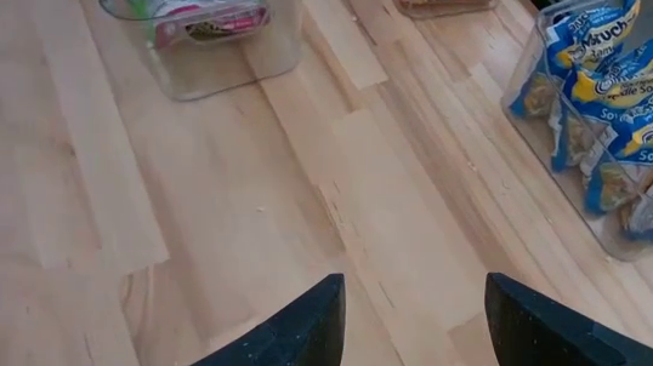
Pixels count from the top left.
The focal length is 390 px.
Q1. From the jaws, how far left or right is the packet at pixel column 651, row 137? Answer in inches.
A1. Right: 9.0 in

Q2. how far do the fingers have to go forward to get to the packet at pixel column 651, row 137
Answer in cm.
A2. 25.6 cm

